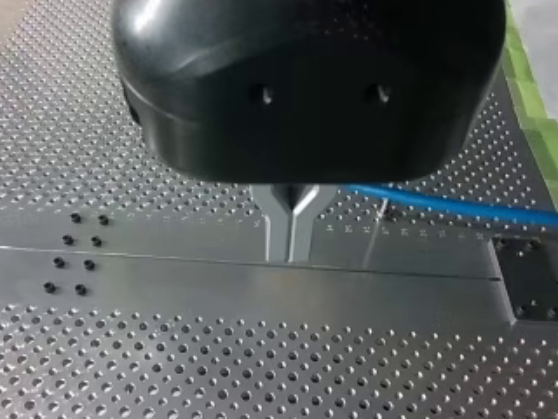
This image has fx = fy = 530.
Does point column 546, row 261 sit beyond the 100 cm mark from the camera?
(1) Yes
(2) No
2
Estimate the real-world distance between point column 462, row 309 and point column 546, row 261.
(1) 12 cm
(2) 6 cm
1
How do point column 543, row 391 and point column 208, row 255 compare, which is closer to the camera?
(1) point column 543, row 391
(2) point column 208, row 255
1
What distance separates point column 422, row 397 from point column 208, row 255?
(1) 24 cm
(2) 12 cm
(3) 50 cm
1
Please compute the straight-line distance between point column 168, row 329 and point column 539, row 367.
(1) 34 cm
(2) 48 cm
1
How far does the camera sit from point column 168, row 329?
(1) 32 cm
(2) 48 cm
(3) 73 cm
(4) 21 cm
2
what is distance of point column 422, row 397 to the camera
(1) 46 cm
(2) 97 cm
1
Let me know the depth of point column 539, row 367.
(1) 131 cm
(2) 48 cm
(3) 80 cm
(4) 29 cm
2
